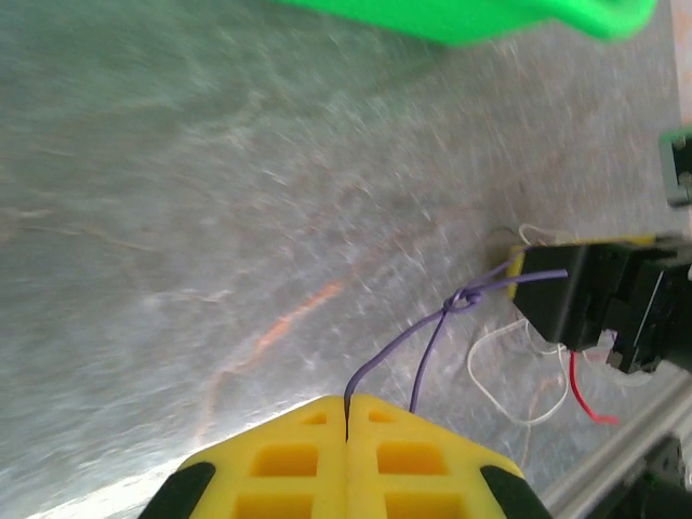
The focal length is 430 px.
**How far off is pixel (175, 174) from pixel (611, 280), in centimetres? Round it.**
21 centimetres

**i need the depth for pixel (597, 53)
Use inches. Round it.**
15 inches

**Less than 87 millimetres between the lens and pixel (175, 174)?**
nope

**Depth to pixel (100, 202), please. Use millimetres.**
155 millimetres

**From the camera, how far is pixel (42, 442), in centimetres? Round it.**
14 centimetres

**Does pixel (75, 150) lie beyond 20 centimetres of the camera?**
nope

